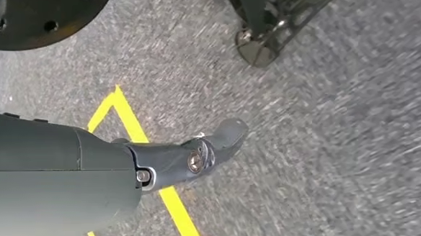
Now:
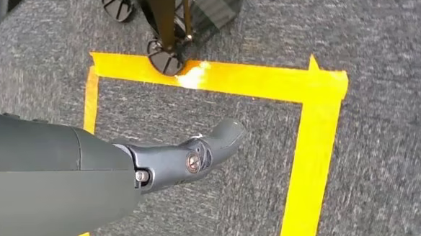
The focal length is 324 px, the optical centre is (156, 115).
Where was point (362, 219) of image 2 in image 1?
out of view
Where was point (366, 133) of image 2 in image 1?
out of view
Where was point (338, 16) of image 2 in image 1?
out of view
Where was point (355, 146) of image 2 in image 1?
out of view
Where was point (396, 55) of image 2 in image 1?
out of view
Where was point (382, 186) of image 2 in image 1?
out of view
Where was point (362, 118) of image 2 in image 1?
out of view
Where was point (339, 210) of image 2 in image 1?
out of view
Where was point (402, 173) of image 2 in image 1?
out of view
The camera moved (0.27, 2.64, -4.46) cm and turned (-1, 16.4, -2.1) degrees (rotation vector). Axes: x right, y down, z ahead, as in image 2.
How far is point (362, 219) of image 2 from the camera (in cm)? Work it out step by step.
Same point in image 1: out of view, so can't triangulate
Depth by eye ≈ 49.8 cm
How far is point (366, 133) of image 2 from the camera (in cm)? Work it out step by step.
Same point in image 1: out of view, so can't triangulate
Depth by eye ≈ 48.9 cm
